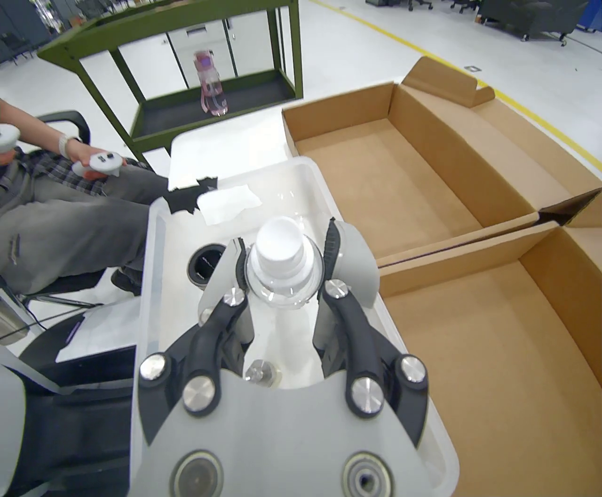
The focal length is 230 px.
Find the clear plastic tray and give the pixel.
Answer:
[155,282]

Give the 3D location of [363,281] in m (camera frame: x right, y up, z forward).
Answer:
(0.032, -0.020, 0.102)

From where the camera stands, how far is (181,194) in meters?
0.26

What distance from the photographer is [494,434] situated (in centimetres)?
17.7

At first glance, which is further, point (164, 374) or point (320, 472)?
point (164, 374)

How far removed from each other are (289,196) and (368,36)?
3150 mm

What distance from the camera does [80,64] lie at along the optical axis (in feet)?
1.85

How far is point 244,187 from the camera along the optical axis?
0.892ft

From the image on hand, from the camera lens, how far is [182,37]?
4.916ft

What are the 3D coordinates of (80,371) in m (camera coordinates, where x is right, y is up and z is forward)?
(-0.517, -0.325, 0.513)

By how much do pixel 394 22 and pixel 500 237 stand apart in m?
3.75

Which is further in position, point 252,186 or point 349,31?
point 349,31

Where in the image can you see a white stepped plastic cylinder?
[277,247]

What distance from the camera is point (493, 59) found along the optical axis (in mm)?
1839

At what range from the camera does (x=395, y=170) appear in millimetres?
360

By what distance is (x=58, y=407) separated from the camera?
437 mm

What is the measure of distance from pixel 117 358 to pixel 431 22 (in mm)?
4213

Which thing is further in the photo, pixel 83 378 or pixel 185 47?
pixel 185 47

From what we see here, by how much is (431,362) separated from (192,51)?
216.6 centimetres
